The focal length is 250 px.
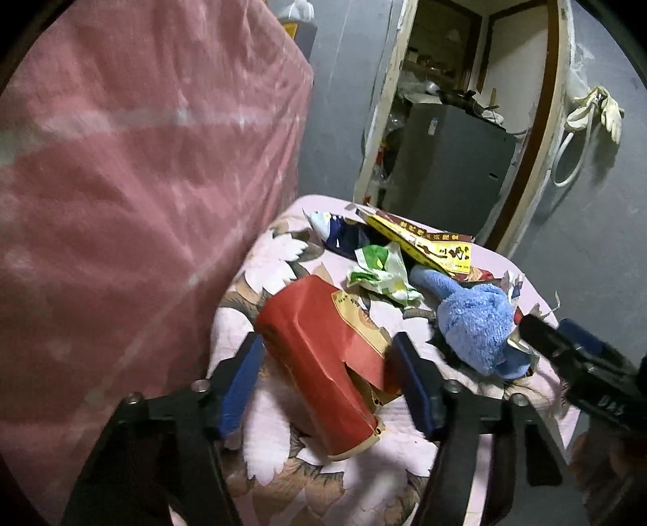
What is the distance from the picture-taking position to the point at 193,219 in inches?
5.66

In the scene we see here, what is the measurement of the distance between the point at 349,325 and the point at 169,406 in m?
0.09

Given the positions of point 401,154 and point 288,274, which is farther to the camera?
point 401,154

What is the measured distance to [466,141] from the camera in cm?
95.4

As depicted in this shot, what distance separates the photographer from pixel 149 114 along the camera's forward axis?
0.237 feet

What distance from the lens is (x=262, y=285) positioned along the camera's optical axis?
0.646 ft

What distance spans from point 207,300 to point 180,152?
0.383 feet

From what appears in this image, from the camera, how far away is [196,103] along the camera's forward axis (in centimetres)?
10.7

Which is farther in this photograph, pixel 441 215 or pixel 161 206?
pixel 441 215

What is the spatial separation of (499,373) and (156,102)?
10.67 inches

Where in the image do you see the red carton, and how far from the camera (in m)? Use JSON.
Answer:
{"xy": [324, 364], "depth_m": 0.099}

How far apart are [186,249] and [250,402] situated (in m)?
0.10

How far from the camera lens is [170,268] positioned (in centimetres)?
12.4

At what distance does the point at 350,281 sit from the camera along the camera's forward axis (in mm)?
215

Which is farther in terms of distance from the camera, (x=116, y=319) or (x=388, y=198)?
(x=388, y=198)

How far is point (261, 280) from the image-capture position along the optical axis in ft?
0.66

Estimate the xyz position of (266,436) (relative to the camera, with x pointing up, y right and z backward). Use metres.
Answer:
(-0.093, -0.034, -0.117)

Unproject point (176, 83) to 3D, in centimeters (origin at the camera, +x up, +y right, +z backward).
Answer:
(9.5, -7.5, -8.0)
